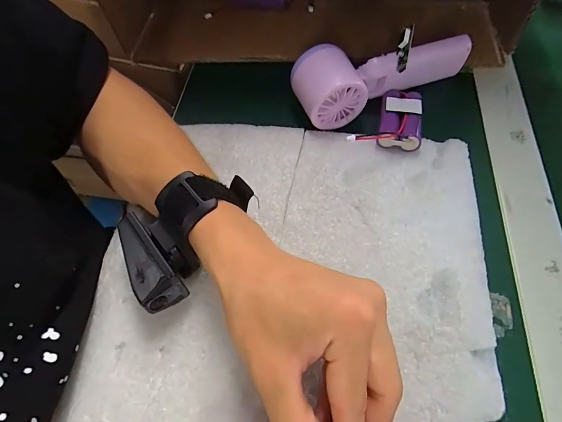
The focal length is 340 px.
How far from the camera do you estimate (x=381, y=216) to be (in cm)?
26.5

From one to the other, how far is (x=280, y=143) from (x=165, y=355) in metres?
0.192

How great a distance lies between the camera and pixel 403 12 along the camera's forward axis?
0.409 m

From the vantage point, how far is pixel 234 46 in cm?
49.3

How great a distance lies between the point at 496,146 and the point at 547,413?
213 millimetres

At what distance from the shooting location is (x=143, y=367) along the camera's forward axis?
0.219 metres

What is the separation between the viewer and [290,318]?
0.521ft

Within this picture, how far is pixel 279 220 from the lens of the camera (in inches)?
10.49

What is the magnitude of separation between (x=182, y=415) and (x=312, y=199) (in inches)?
6.79

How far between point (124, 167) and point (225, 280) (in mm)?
126

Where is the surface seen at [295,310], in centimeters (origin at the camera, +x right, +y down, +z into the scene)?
(0.7, 4.7, 15.9)

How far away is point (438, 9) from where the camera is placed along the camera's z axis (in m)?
0.409

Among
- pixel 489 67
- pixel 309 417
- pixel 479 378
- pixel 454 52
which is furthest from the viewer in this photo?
pixel 489 67

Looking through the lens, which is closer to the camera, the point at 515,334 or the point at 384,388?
the point at 384,388

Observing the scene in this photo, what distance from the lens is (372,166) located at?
285 mm

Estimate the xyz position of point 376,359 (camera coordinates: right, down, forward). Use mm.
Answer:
(47, 73, 166)

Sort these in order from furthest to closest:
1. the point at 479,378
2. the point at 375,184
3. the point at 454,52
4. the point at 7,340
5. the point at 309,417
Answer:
the point at 454,52 > the point at 375,184 > the point at 479,378 > the point at 7,340 > the point at 309,417

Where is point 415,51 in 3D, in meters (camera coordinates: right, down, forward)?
(0.121, -0.143, 0.304)

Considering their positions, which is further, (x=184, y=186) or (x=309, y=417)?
(x=184, y=186)

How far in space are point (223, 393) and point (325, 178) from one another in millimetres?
174

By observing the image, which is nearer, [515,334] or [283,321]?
[283,321]

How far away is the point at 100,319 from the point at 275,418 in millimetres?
150

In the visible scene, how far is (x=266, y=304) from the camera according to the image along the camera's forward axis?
0.166 m
